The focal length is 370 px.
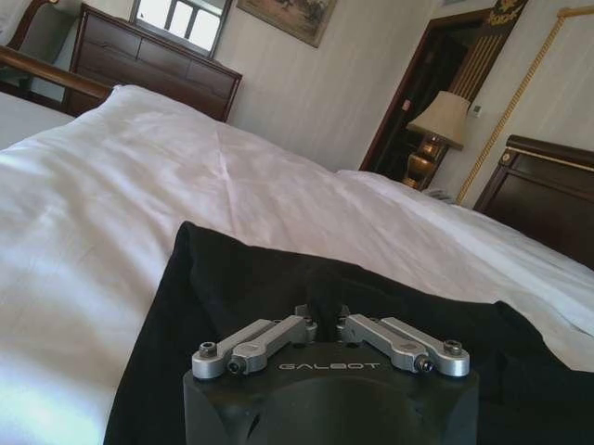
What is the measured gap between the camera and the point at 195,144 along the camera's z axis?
84.5cm

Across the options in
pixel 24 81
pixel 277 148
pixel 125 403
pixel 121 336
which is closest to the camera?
pixel 125 403

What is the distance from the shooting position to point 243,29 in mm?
3191

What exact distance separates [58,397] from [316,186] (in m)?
0.878

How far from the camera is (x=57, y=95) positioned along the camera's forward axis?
117.22 inches

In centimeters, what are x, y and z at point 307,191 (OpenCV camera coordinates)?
(2.1, -9.0, 91.0)

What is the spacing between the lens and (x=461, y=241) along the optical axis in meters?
1.149

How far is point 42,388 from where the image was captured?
0.180 meters

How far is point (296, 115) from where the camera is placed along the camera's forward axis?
141.98 inches

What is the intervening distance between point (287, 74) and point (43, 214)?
11.250 feet

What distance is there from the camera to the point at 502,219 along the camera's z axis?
220.8cm

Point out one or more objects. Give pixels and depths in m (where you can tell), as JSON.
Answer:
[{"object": "bed", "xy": [187, 167], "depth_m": 0.647}, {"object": "black clothes", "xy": [279, 288]}]

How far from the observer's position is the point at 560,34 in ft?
7.332

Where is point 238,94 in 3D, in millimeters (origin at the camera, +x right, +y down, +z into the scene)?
(-565, -1240, 3387)

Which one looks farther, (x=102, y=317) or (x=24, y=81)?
(x=24, y=81)

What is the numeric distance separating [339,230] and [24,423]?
592 mm

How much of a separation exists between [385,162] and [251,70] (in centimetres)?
163.8

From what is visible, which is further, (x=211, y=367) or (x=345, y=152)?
(x=345, y=152)
